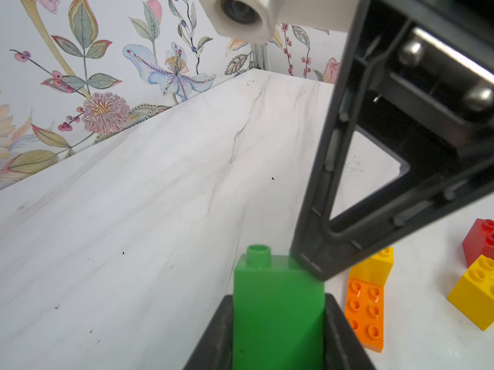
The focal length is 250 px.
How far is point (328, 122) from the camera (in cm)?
6.5
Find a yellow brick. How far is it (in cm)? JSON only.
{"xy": [484, 292], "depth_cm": 19.0}
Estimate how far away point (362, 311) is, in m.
0.212
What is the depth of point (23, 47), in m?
0.387
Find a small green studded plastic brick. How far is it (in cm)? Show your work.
Position in the image: (290, 310)
Edge pixels: (234, 315), (323, 317)
Apparent size = sqrt((323 - 234)^2 + (317 - 315)^2) = 89 px
Physical size ≈ 3.0 cm
Depth = focal length * physical size / apparent size = 250 * 3.0 / 89 = 8.4 cm
